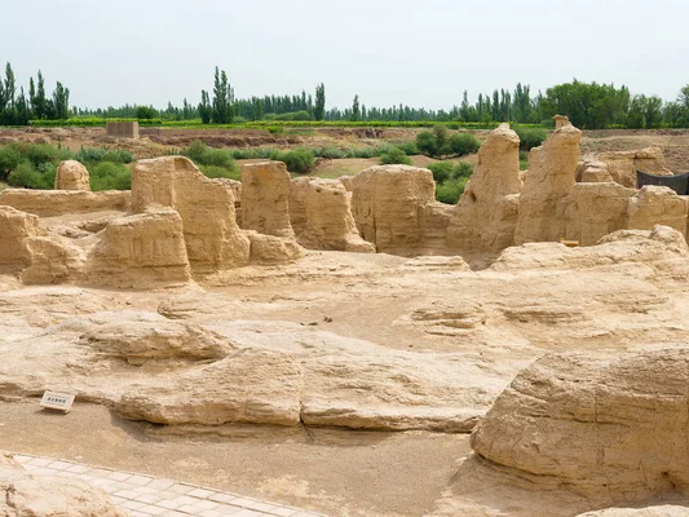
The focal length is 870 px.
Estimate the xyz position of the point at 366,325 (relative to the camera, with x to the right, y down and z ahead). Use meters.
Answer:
(0.34, 1.02, 13.38)

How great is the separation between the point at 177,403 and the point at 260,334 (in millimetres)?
2692

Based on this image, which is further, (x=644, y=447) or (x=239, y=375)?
(x=239, y=375)

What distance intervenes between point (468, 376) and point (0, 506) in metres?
6.23

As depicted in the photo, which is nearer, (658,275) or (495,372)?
(495,372)

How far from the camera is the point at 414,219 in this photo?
81.6ft

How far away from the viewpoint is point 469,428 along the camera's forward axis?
812 centimetres

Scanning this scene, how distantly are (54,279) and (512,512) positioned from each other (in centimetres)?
1172

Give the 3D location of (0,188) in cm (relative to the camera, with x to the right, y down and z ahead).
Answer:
(-1554, -318, 3929)

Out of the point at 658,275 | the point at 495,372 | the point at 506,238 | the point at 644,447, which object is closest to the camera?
the point at 644,447

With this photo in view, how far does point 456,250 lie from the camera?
2420cm

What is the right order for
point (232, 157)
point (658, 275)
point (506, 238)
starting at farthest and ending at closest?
1. point (232, 157)
2. point (506, 238)
3. point (658, 275)

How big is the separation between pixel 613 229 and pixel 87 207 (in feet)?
42.1

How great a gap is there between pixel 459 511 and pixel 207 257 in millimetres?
12548

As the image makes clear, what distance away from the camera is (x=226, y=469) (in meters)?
7.62

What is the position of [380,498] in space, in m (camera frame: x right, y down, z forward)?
(0.29, 1.93, 7.00)

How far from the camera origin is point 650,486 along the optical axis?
6.41m

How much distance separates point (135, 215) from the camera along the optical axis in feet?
56.5

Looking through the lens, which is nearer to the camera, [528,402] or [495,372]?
[528,402]

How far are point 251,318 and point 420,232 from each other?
12336 mm

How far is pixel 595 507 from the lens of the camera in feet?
20.7

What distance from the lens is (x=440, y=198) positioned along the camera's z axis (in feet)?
121

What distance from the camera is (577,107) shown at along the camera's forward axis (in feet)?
240
